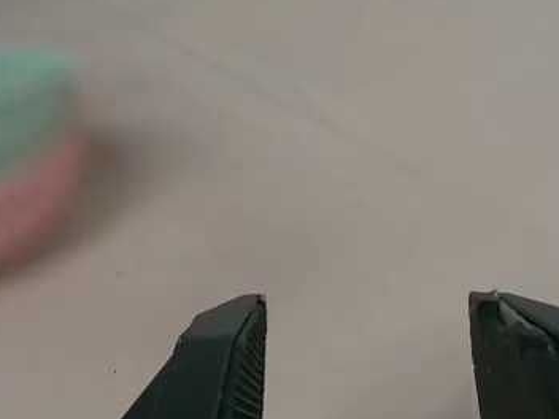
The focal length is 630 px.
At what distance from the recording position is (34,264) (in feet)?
0.881

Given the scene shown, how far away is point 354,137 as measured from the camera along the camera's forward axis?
1.176 feet

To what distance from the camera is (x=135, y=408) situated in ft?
0.220

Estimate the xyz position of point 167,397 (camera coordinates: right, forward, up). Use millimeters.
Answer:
(-12, 68, -21)

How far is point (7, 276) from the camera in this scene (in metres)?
0.263

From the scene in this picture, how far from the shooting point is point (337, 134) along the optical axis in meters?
0.360

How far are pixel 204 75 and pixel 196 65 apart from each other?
0.013m

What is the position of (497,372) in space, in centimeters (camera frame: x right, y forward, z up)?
(3.0, 8.3, -2.2)

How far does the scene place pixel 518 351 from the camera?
74mm

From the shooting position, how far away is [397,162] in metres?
0.337

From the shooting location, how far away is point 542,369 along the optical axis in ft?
0.224

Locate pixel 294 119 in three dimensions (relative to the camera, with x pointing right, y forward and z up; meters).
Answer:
(0.009, 0.373, 0.053)

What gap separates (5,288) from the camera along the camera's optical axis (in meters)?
0.259
